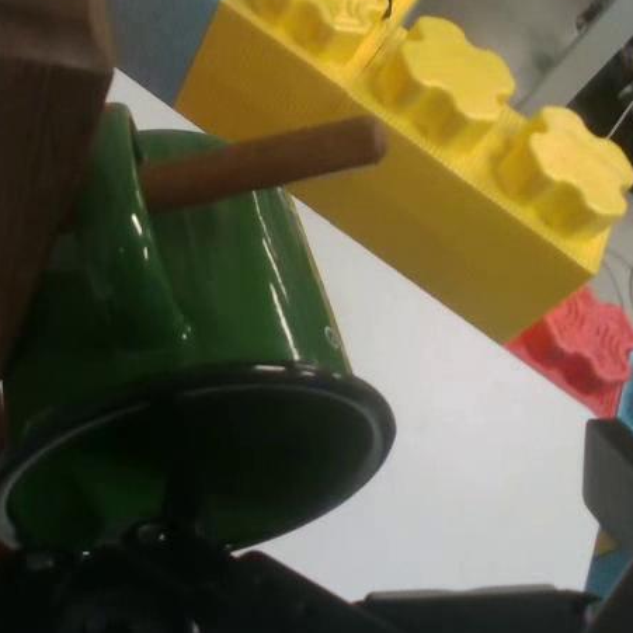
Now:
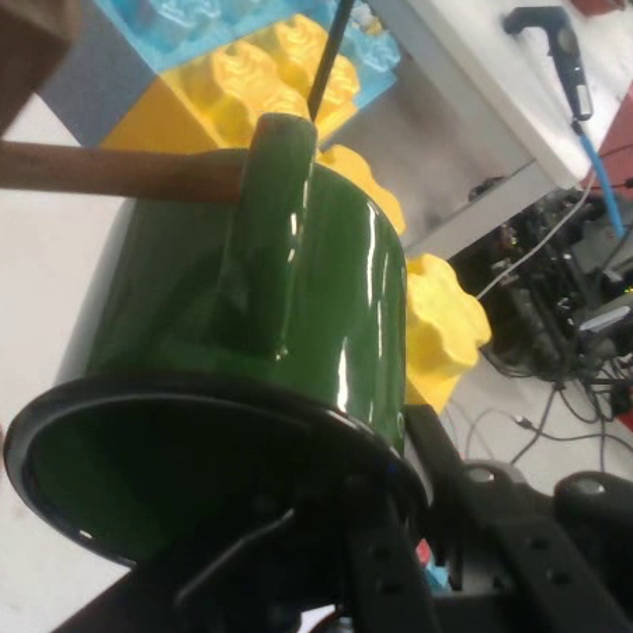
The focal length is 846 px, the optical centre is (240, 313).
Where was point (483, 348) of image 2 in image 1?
[630, 189]
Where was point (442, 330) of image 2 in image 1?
[581, 185]
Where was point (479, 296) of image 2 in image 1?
[612, 133]
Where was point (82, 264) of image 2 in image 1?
hidden
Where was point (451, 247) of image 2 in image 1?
[571, 88]
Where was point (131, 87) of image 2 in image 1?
[195, 21]
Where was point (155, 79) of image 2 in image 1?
[217, 5]
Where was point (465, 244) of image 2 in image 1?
[586, 80]
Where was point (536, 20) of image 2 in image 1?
out of view
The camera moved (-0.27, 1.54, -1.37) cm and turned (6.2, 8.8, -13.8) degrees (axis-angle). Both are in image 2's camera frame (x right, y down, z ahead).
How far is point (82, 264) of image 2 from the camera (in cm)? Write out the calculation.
In image 1: hidden, so can't triangulate
Depth: about 53.1 cm
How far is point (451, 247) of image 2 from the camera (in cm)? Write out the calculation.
In image 1: (571, 88)
Lens distortion: small
Without the rotation = (571, 88) rotated by (-6.2, -8.8, 13.8) degrees = (455, 256)
Disparity in y = 256 - 247 = 9 px, too small to triangulate
Depth: about 141.3 cm
